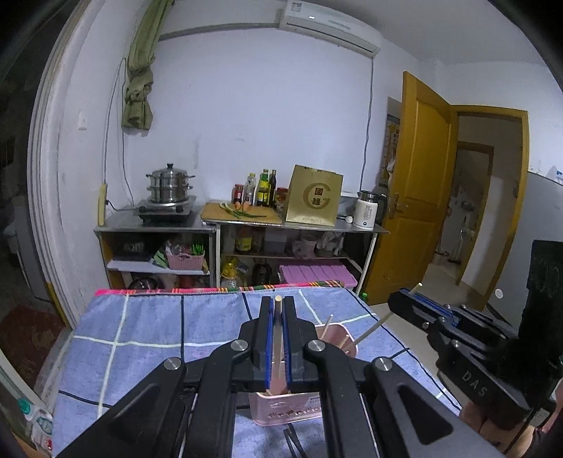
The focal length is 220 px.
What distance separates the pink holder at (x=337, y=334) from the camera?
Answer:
about 0.32 m
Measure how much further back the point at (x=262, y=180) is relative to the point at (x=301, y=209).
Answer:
about 0.27 m
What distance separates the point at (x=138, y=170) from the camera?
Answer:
about 1.25 m
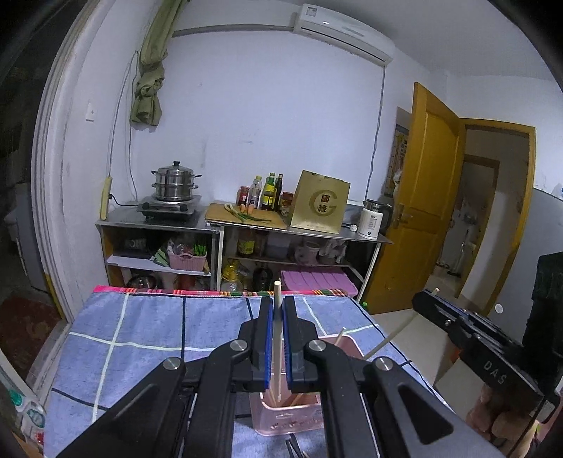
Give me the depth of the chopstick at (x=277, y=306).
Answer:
about 0.12 m
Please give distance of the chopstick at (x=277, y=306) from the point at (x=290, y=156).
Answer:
about 1.51 m
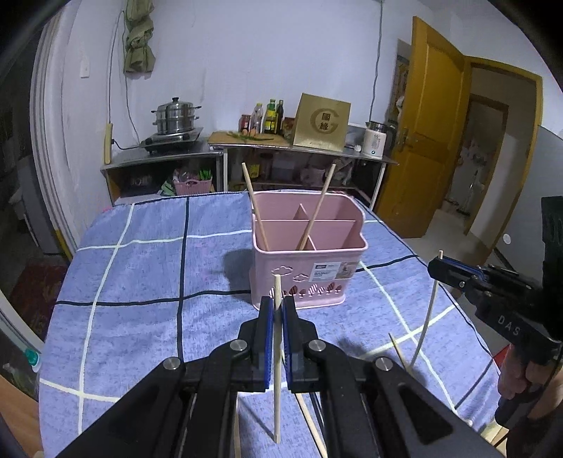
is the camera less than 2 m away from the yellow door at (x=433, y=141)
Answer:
yep
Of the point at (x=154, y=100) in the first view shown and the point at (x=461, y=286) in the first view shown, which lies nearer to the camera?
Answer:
the point at (x=154, y=100) in the first view shown
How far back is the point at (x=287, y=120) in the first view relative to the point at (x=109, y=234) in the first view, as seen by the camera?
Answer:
about 0.36 m
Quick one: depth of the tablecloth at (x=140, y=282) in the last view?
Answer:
about 0.31 m
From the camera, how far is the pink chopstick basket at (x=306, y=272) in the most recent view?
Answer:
about 0.27 m
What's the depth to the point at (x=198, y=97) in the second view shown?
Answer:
about 1.16 m
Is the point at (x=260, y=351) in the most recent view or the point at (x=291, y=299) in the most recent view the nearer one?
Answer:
the point at (x=260, y=351) in the most recent view
